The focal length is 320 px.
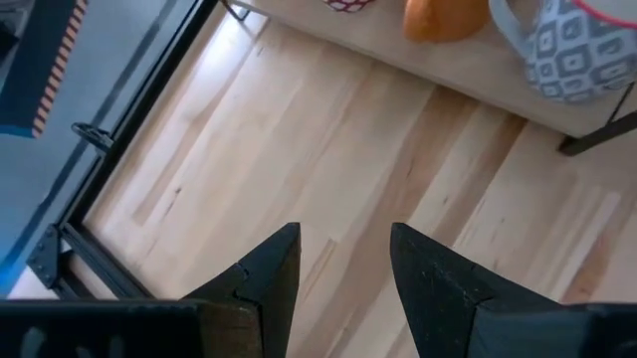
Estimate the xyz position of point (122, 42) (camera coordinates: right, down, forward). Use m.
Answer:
(-1.179, -0.832, 1.900)

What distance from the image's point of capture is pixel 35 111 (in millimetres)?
1944

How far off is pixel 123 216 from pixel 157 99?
0.528ft

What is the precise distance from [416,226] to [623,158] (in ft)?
0.576

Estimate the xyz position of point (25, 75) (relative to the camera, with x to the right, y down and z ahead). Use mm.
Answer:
(-1897, -686, 2050)

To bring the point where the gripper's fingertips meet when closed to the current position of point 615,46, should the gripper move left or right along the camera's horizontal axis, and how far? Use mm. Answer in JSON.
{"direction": "right", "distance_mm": 139}

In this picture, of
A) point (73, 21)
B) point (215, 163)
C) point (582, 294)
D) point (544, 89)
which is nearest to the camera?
point (544, 89)

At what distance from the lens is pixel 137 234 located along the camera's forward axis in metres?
0.401

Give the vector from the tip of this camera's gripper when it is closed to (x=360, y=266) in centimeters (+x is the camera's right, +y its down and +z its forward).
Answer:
(2.8, 6.2, 20.1)

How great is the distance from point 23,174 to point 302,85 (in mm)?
2382

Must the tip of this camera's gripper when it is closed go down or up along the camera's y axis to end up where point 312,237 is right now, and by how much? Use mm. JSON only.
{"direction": "down", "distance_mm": 38}

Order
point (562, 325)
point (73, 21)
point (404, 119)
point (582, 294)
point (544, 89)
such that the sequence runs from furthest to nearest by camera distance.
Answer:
1. point (73, 21)
2. point (404, 119)
3. point (582, 294)
4. point (544, 89)
5. point (562, 325)

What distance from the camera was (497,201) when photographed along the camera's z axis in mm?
285

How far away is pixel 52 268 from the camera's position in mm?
404

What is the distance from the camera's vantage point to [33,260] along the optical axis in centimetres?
41.7

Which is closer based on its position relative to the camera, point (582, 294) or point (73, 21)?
point (582, 294)

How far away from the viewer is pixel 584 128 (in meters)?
0.238

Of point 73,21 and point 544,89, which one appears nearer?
point 544,89

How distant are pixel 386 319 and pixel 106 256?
0.347 metres

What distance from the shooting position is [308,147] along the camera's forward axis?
35.3 centimetres

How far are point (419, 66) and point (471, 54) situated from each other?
43 millimetres

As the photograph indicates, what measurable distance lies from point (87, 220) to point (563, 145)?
1.821 ft

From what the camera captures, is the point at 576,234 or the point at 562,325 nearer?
the point at 562,325

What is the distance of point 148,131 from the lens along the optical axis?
1.407 feet

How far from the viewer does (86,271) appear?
1.317 feet

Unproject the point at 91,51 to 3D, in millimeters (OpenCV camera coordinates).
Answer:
(-1421, -809, 1972)

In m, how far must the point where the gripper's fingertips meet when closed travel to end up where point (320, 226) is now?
0.222
